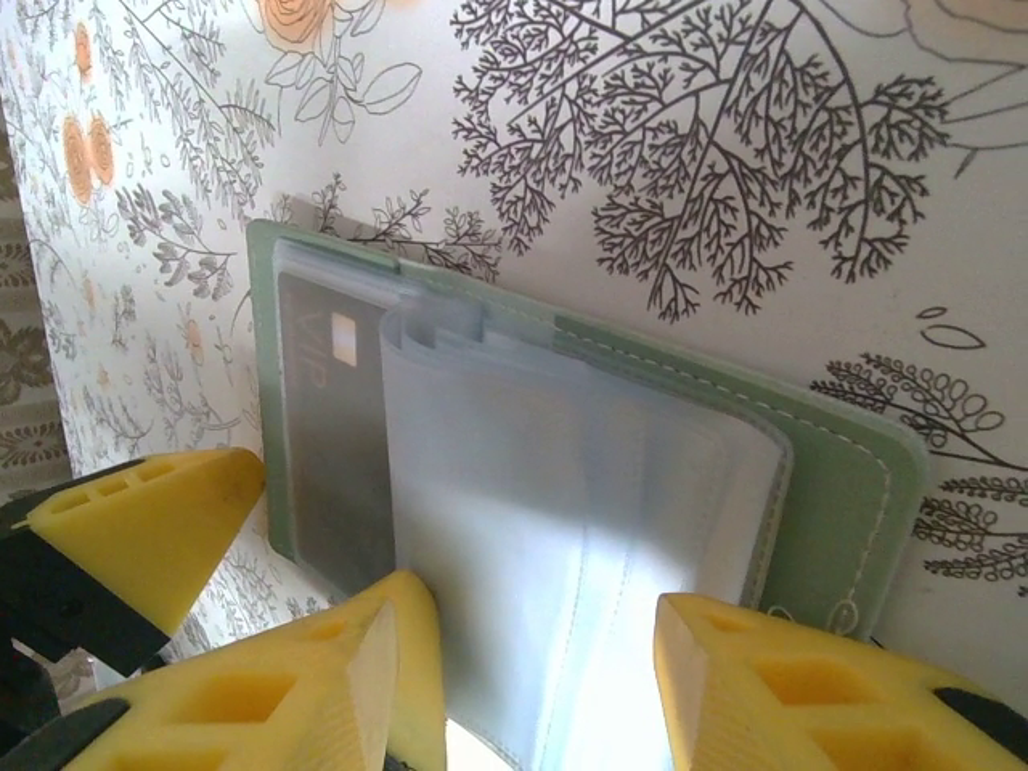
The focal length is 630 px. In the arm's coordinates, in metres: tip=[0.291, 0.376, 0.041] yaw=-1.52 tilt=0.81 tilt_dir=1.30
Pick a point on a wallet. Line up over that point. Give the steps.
Wallet: at (562, 466)
Where the gripper would land: (584, 588)
Gap right in the picture ≈ -0.003 m
Gap up in the picture ≈ 0.021 m
Picture right, in the arm's axes = (cos(yaw), sin(yaw)) = (cos(-1.52), sin(-1.52)) = (0.051, -0.999)
Picture up, in the arm's axes = (-sin(yaw), cos(yaw)) = (0.999, 0.051)
Move = gap right × picture right + gap up × picture up = -0.003 × (0.051, -0.999) + 0.021 × (0.999, 0.051) = (0.021, 0.004) m
New position = tip + move = (0.291, 0.376) + (0.021, 0.004) = (0.312, 0.380) m
Distance to move = √(0.021² + 0.004²) = 0.021 m
Lined up before the move (within 0.02 m)? 0.021 ≥ 0.02, so no
